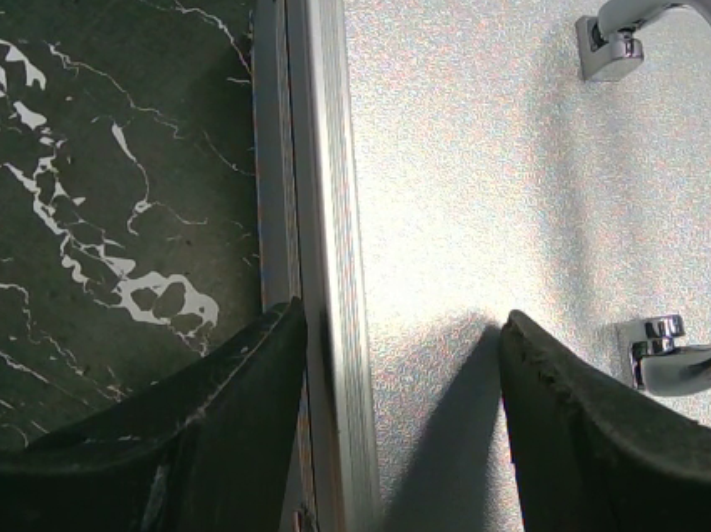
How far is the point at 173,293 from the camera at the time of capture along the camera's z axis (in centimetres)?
29.2

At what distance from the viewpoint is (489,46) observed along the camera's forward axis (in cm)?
15.9

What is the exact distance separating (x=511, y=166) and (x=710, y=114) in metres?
0.07

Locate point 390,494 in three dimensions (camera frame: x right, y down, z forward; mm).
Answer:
(8, 48, 140)

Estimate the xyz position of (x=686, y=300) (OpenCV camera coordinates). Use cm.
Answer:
(8.5, 0.9, 16.2)

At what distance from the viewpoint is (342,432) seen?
0.14 metres

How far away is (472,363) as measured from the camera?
14.7 centimetres

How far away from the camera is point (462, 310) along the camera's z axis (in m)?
0.15

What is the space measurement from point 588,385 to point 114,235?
240 millimetres

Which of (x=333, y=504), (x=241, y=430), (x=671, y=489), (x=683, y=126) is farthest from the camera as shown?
(x=683, y=126)

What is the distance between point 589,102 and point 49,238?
0.23 m

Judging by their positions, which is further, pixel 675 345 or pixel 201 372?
pixel 675 345

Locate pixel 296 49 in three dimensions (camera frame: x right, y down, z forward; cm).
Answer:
(-1.4, -5.2, 15.7)

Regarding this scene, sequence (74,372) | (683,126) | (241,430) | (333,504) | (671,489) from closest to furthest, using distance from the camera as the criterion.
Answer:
(671,489) < (241,430) < (333,504) < (683,126) < (74,372)

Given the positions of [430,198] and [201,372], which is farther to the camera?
[430,198]

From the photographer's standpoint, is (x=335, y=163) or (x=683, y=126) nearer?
(x=335, y=163)

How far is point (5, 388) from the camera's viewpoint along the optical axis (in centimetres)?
27.3

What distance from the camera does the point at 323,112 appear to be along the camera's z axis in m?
0.15

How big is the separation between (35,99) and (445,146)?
215 mm

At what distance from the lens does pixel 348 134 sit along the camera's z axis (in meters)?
0.15

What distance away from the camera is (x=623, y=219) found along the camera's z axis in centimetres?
16.1

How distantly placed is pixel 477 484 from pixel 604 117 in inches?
3.78

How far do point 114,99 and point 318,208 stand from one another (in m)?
0.19
